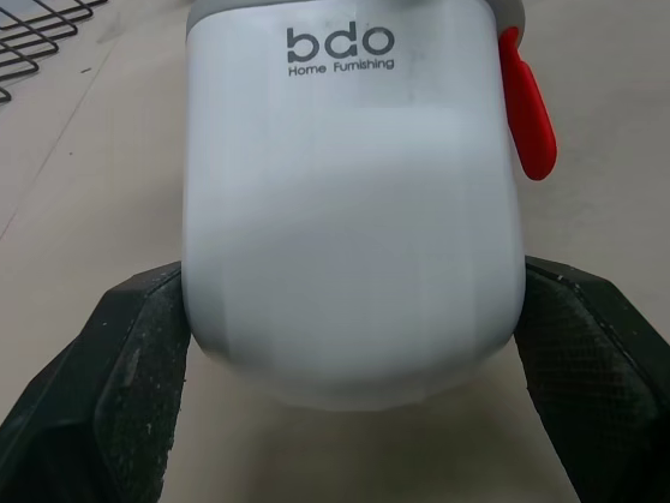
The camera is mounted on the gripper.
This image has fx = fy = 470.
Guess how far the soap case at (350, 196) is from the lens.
0.080 m.
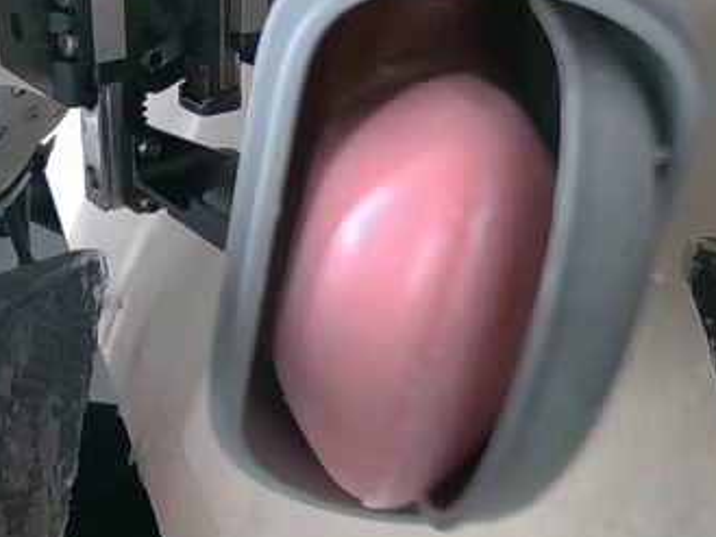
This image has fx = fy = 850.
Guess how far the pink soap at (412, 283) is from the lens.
0.068 m.
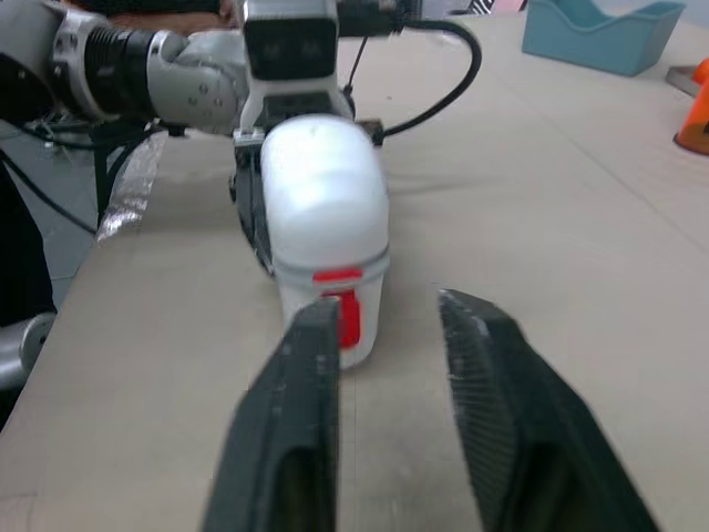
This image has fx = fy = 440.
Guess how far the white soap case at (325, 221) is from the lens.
0.143 m.
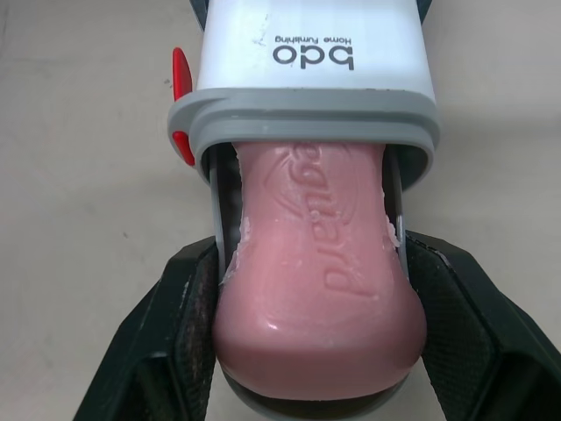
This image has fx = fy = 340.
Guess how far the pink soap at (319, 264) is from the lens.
0.072 m.
